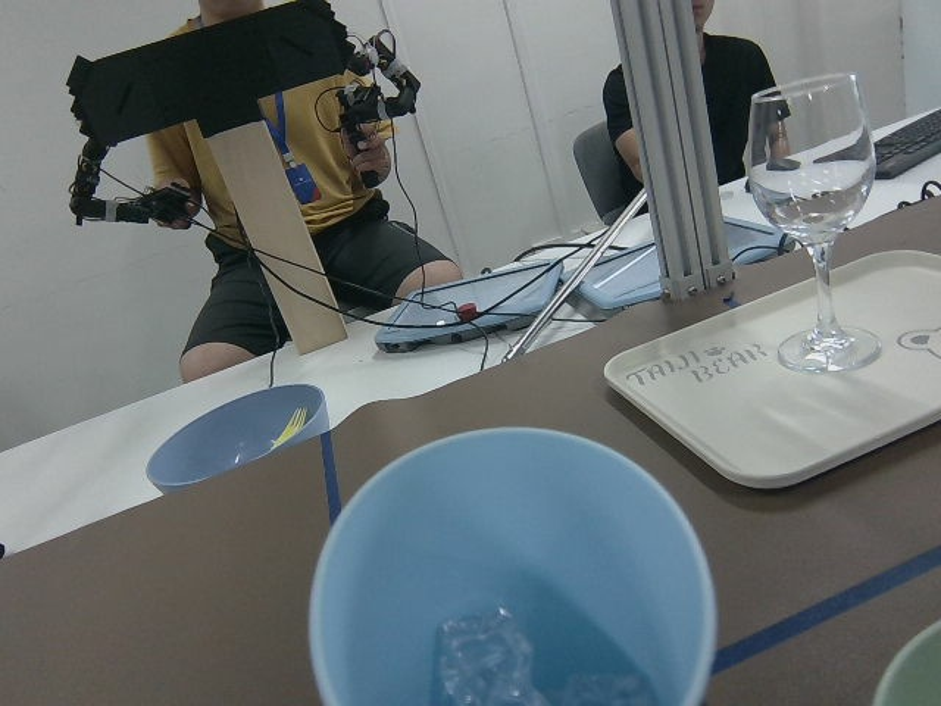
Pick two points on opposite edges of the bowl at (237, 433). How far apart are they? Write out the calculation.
Real span ≈ 19.6 cm
Opposite edges: (146, 469), (323, 398)
Span in the image = √((323 − 146)² + (469 − 398)²) = 191 px
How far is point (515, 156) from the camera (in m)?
2.542
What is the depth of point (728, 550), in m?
0.365
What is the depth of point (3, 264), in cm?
220.0
